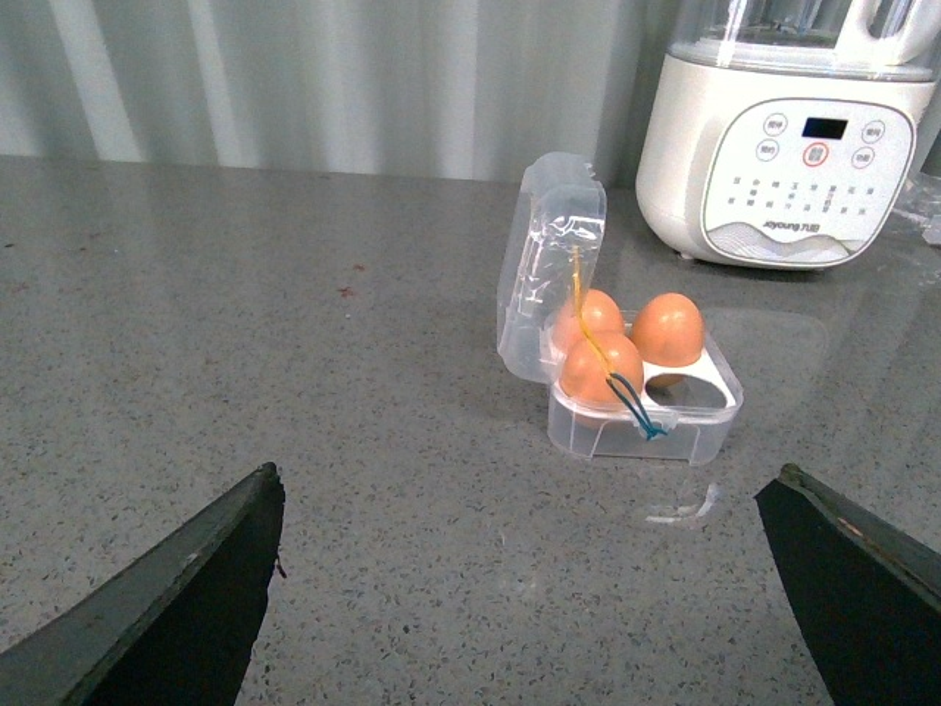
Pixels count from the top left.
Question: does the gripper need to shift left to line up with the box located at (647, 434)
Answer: Nope

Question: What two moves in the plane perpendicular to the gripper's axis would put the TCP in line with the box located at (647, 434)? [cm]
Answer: Shift 7.9 centimeters right and 10.7 centimeters down.

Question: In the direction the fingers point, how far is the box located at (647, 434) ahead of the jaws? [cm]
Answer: Roughly 15.5 centimeters ahead of the tips.

